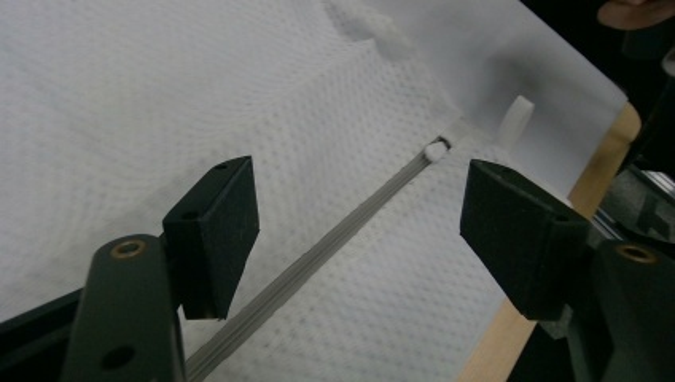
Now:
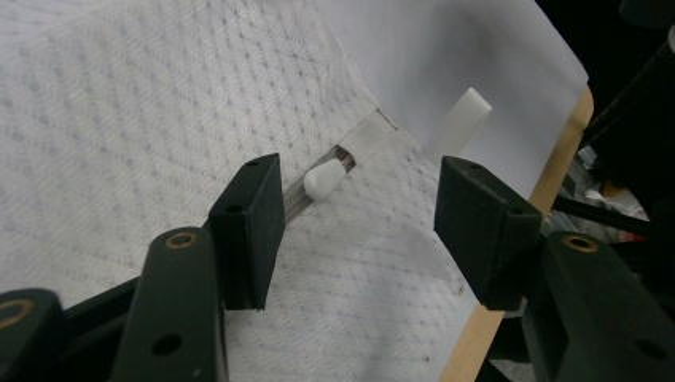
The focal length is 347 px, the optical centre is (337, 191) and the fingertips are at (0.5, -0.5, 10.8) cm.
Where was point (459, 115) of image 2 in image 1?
[513, 113]
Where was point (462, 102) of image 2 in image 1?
[515, 105]
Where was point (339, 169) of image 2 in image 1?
[443, 148]
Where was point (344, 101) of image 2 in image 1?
[442, 112]
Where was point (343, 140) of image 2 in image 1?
[443, 133]
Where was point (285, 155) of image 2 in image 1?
[413, 138]
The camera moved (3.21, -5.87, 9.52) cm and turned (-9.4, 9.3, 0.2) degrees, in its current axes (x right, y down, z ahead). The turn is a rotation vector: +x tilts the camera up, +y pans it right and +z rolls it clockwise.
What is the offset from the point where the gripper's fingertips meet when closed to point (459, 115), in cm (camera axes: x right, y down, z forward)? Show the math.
Same point in image 1: (513, 113)
Lens distortion: small
With the camera's turn undone = (513, 113) rotated by (9.4, -9.3, -0.2) degrees = (453, 57)
Disparity in y = 57 - 115 = -58 px
Pixels from centre = 57 - 191 = -134 px
Depth = (focal length * move down - pixels from centre * move ahead) / disparity = (347 * (-5.87) - (-134) * 9.52) / (-58) = (-2036.89 - (-1275.68)) / (-58) = -761.21 / (-58) = 13.1 cm
Right of the camera = (x - centre x) * depth / focal length = (459 - 337) * 13.1 / 347 = 4.6 cm
Down from the camera = (y - centre y) * depth / focal length = (115 - 191) * 13.1 / 347 = -2.9 cm
Offset = (right, down, depth) - fingertips = (4.6, -2.9, 13.1) - (0.5, -0.5, 10.8) = (4.1, -2.4, 2.3) cm
Is that point where the fingertips would close? no
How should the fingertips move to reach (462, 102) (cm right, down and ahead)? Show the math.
Same point in image 1: (515, 105)
Lens distortion: small
With the camera's turn undone = (515, 105) rotated by (9.4, -9.3, -0.2) degrees = (456, 49)
Disparity in y = 49 - 102 = -53 px
Pixels from centre = 49 - 191 = -142 px
Depth = (focal length * move down - pixels from centre * move ahead) / disparity = (347 * (-5.87) - (-142) * 9.52) / (-53) = (-2036.89 - (-1351.84)) / (-53) = -685.05 / (-53) = 12.9 cm
Right of the camera = (x - centre x) * depth / focal length = (462 - 337) * 12.9 / 347 = 4.6 cm
Down from the camera = (y - centre y) * depth / focal length = (102 - 191) * 12.9 / 347 = -3.3 cm
Offset = (right, down, depth) - fingertips = (4.6, -3.3, 12.9) - (0.5, -0.5, 10.8) = (4.1, -2.8, 2.1) cm
Is that point where the fingertips would close? no
